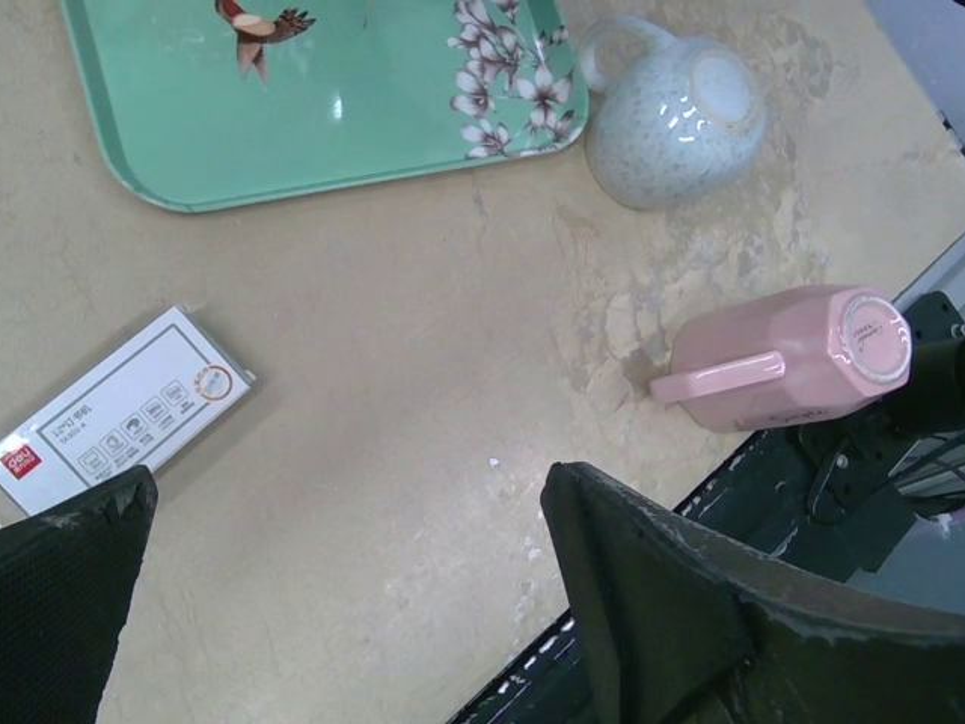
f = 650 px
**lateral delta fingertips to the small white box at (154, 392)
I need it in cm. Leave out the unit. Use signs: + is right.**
-10.7

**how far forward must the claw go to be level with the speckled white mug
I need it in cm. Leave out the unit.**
27.1

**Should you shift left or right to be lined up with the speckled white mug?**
right

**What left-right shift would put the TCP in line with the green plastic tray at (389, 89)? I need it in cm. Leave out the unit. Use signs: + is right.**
0.3

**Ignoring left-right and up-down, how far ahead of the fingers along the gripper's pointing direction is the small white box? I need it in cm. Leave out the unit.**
11.6

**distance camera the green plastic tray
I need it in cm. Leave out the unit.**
40.4

